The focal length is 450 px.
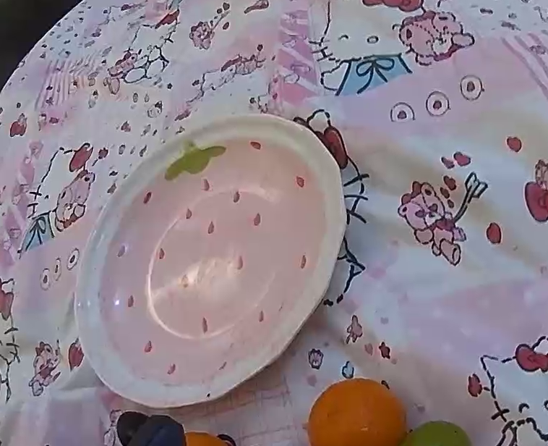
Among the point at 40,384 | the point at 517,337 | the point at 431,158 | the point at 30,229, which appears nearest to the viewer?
the point at 517,337

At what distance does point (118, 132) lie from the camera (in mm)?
409

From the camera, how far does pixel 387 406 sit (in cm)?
16.3

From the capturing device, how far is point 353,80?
289 mm

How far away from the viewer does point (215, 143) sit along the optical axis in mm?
321

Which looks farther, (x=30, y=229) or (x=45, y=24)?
(x=45, y=24)

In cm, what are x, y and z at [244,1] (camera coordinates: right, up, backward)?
(-4.1, 23.6, -43.8)

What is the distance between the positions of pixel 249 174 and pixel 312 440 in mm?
188

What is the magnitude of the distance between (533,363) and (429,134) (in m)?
0.136

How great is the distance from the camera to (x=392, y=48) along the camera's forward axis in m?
0.286

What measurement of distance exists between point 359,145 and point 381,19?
13.0 centimetres

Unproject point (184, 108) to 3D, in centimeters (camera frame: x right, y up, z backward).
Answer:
(-7.8, 9.8, -36.9)

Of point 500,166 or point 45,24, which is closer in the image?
point 500,166

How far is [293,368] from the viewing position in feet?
0.717

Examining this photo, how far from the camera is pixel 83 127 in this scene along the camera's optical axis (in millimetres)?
451

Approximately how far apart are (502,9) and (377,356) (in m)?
0.247

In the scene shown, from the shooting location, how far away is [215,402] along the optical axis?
23.1cm

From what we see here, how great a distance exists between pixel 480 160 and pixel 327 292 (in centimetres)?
10.5

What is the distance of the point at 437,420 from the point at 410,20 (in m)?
0.266

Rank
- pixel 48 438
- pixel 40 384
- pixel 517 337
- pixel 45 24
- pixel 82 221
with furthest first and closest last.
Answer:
pixel 45 24
pixel 82 221
pixel 40 384
pixel 48 438
pixel 517 337

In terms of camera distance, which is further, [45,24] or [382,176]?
[45,24]

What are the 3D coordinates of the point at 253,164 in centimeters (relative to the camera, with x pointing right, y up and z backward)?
(-1.5, 4.0, -30.7)

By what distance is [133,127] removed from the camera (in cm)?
40.1
